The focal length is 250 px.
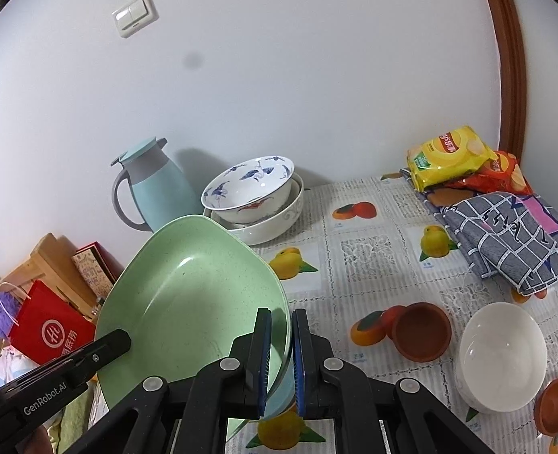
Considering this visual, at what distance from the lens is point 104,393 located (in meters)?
0.112

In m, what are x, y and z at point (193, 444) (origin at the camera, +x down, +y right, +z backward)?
(0.047, -0.019, -0.037)

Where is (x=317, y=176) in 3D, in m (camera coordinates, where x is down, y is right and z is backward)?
(-0.115, 0.085, -0.549)

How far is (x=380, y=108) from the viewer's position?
44.9 centimetres

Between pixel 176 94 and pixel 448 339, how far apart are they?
23.88 inches

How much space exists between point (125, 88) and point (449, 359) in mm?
734

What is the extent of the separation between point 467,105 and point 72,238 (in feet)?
4.079

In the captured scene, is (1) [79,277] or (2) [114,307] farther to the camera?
(1) [79,277]

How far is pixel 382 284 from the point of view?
0.314 m

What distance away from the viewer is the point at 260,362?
0.075 m

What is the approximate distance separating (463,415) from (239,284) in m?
0.271

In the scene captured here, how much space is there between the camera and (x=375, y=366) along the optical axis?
0.232 metres

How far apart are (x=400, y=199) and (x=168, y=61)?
54.0 cm

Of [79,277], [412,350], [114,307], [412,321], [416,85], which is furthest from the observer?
[79,277]

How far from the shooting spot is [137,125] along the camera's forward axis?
466 mm

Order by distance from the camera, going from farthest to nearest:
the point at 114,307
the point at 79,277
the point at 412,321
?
the point at 79,277 > the point at 412,321 > the point at 114,307

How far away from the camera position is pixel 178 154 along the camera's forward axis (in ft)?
1.687

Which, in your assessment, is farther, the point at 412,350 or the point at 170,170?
the point at 170,170

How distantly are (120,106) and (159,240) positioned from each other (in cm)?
48.0

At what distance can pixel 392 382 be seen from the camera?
21.1 cm

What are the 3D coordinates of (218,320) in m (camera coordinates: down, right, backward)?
(0.057, -0.038, -0.142)

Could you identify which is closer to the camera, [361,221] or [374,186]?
[361,221]

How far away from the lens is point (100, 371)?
0.395ft
